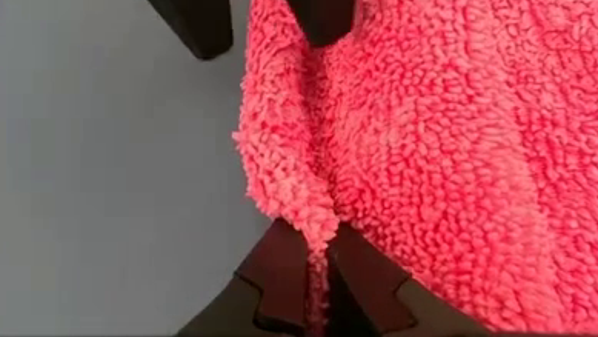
Which one is more in the foreground, the spot at <469, 82> or the spot at <549, 19>?
=> spot at <469, 82>
What's the spatial distance between the spot at <380, 256> and the spot at <354, 136> in centimetres? Number only.
=> 3.5
Farther one, the spot at <534, 37> or the spot at <380, 256>?
=> spot at <534, 37>
The spot at <354, 136> — depth in centimetres? Number only.
=> 11.2
does the spot at <506, 297> exceed 7 cm in distance from the camera
=> yes
Find the distance between the spot at <549, 19> and the spot at <506, 297>. Measure in centimetres. Number only.
=> 7.6
